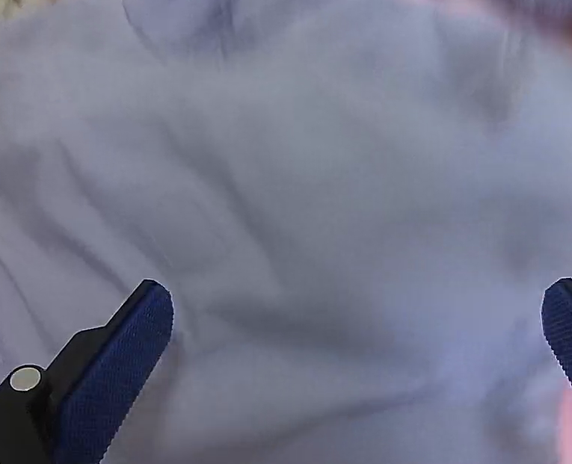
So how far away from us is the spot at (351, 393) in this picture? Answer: 142 mm
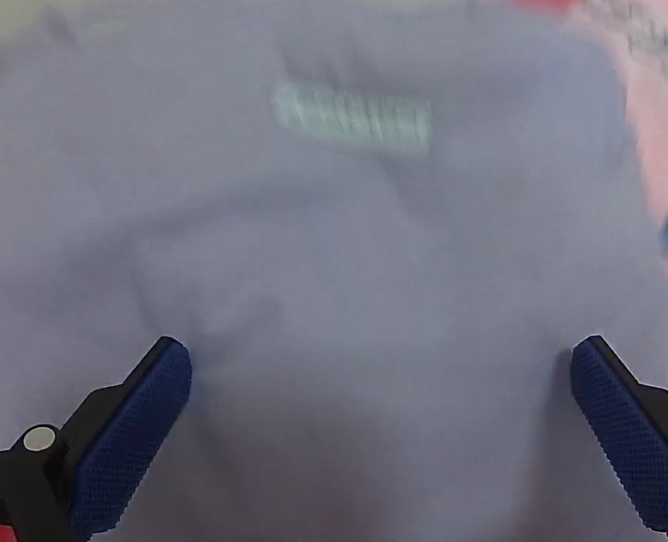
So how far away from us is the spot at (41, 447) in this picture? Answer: 70 mm
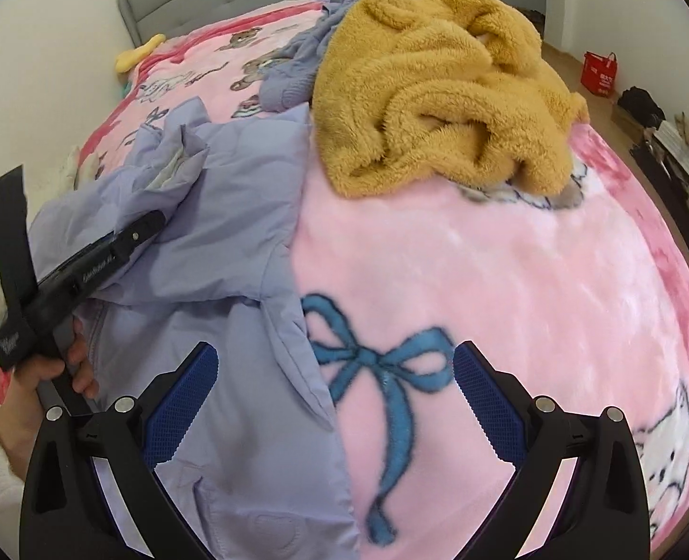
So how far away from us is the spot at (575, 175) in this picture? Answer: 239 mm
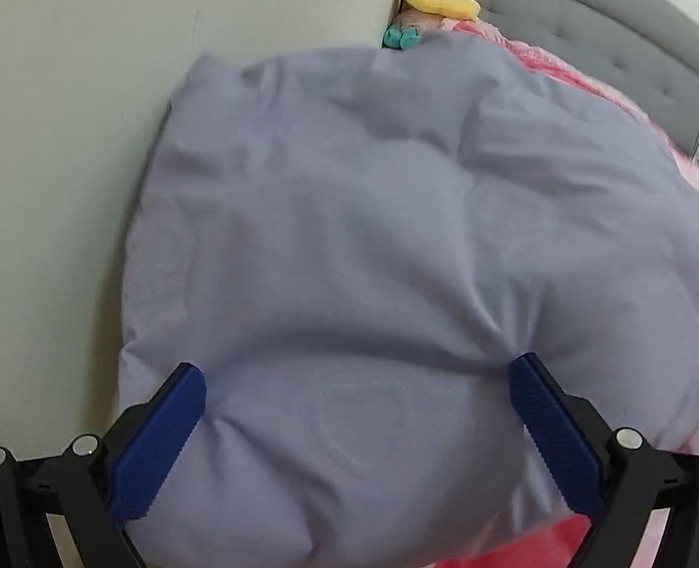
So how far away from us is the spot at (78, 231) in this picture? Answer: 166 mm
